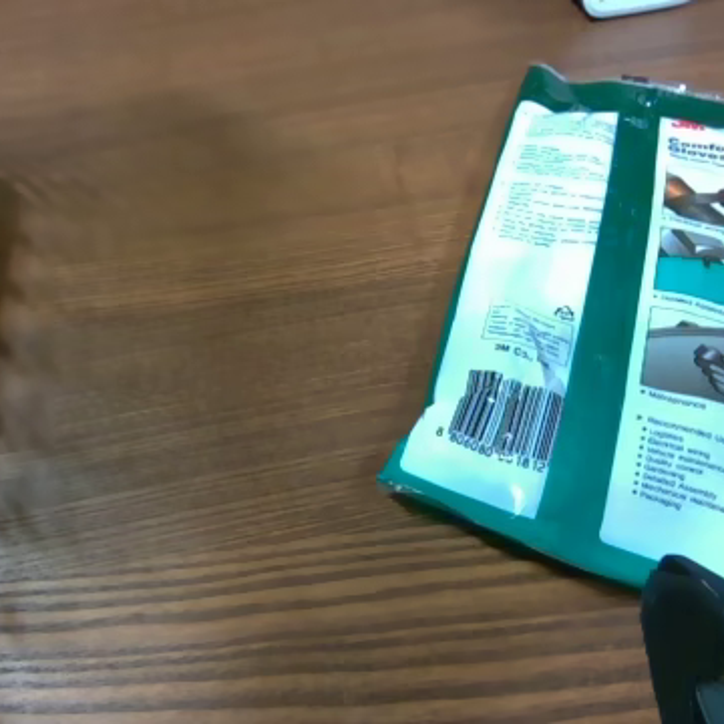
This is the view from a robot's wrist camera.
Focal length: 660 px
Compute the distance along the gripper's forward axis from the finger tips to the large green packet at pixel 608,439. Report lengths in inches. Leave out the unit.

4.8

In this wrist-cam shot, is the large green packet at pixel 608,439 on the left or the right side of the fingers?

right

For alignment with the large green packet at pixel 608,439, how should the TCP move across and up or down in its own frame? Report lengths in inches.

4.0 to the right and 2.0 down

